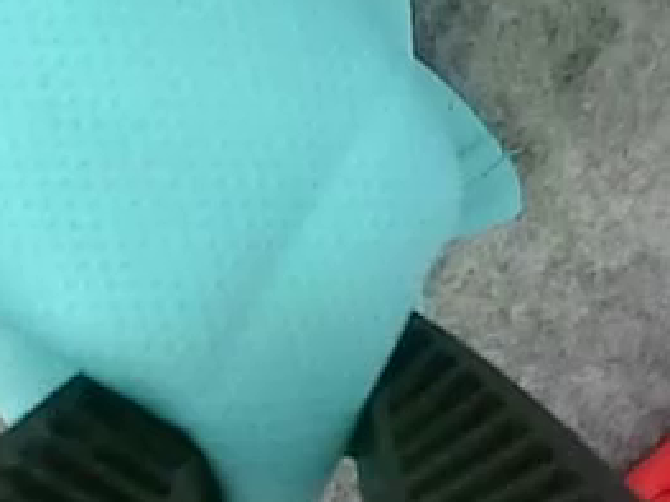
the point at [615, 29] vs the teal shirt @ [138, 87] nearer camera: teal shirt @ [138, 87]
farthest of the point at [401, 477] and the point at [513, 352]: point at [513, 352]
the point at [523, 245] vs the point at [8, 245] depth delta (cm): 15.2
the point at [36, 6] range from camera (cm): 10.7
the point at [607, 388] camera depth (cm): 27.9
